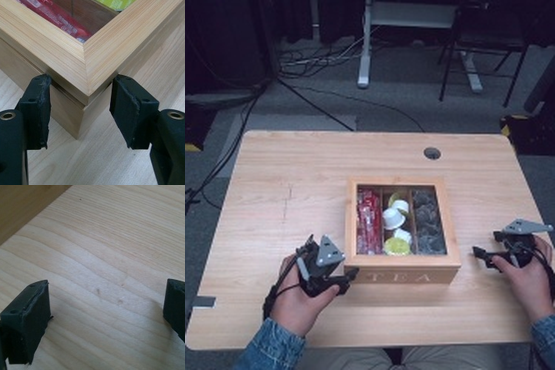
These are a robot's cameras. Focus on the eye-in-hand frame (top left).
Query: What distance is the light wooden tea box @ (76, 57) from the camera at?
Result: 9.0 centimetres.
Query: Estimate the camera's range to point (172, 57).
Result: 22.3 centimetres.
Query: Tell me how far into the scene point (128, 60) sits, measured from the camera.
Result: 10.3 centimetres.
